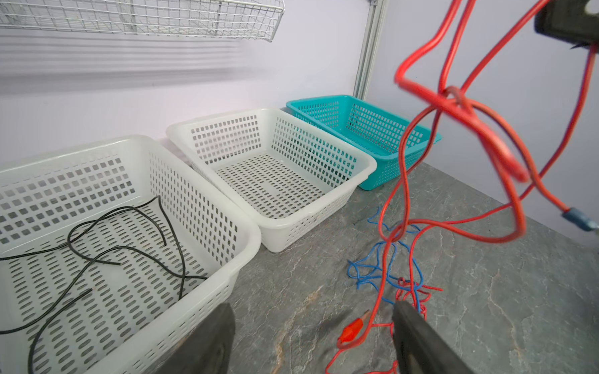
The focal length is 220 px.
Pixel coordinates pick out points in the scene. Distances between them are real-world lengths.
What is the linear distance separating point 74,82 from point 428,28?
0.81m

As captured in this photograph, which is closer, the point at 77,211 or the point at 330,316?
the point at 330,316

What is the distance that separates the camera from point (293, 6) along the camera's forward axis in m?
0.56

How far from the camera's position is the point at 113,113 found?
45.2cm

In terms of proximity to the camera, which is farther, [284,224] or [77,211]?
[77,211]

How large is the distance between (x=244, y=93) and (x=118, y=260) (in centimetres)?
43.2

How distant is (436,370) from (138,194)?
0.50m

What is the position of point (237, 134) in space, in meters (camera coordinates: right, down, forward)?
(-0.148, -0.119, 0.553)

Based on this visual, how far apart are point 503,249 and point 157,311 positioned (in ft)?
1.89

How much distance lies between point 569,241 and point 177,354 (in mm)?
705

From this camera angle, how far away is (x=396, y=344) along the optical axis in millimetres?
91

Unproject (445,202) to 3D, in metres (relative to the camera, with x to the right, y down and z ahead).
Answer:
(0.341, 0.033, 0.510)

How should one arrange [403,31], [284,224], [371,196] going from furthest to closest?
[403,31] > [371,196] > [284,224]

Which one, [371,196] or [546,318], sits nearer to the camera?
[546,318]

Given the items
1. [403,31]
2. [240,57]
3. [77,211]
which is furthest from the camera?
[403,31]

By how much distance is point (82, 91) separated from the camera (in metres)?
0.41

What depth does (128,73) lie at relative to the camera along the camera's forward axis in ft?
1.45

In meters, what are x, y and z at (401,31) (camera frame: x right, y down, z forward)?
(0.309, -0.437, 0.667)

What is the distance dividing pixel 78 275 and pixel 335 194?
361 millimetres

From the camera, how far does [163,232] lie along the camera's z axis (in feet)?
1.25

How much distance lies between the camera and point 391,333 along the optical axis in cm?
28.5

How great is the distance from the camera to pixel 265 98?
0.63 m

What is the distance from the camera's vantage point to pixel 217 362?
83 mm
